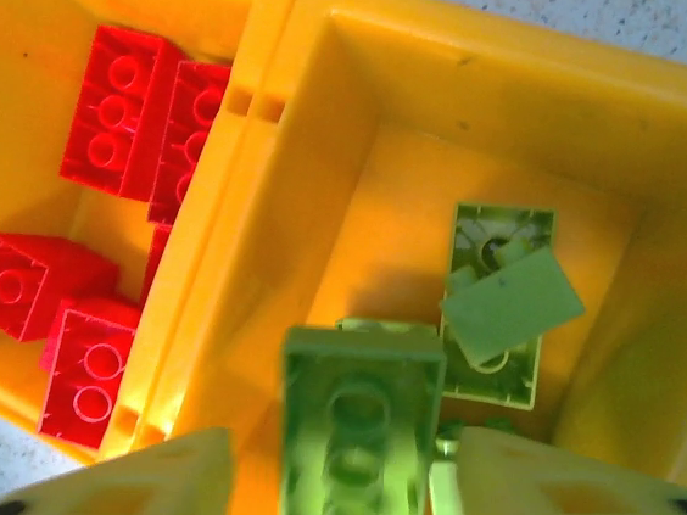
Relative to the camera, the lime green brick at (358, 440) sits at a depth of 9.4 cm.
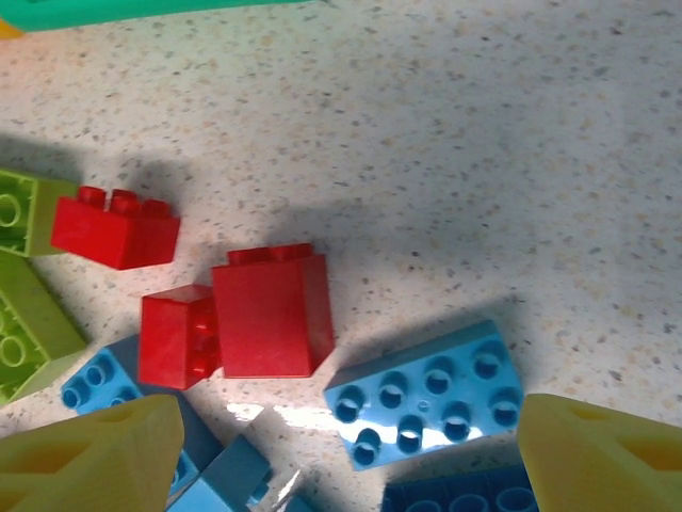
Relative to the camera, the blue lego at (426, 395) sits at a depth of 13.9 cm.
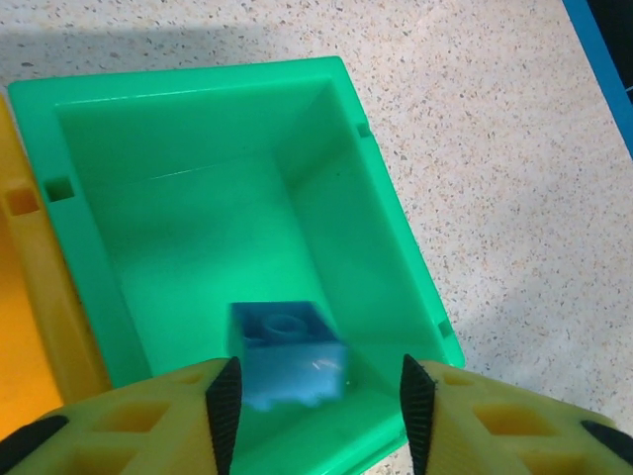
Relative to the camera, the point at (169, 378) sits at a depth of 7.7 cm.
